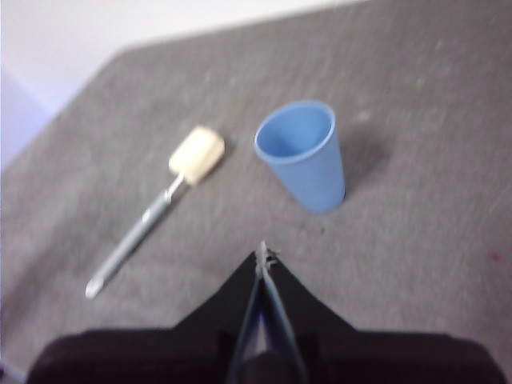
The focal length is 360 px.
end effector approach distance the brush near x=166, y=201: 36.1 cm
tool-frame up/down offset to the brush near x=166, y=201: 12.8 cm down
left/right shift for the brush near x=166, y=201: 13.7 cm to the left
